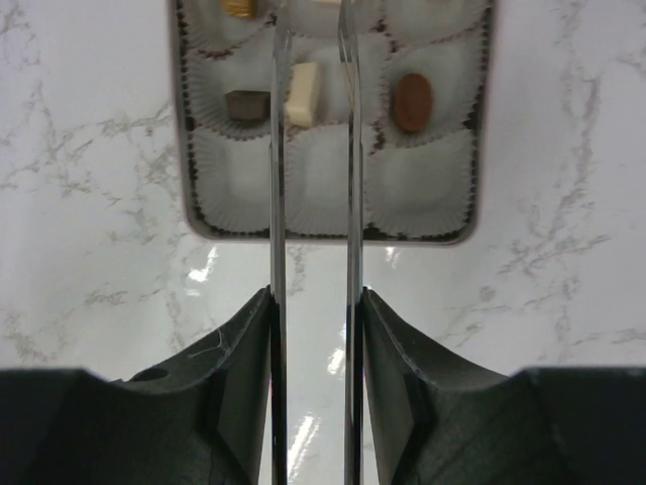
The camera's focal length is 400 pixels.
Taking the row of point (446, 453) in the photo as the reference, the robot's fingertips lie above it.
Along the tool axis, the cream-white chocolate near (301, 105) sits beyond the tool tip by 13.9 cm.
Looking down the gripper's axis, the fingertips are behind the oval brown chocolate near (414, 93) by 15.0 cm.
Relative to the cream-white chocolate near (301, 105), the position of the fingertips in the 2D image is lower.
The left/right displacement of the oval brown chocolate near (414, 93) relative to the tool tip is 6.1 cm to the right.
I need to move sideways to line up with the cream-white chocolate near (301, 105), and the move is 0.9 cm to the left.
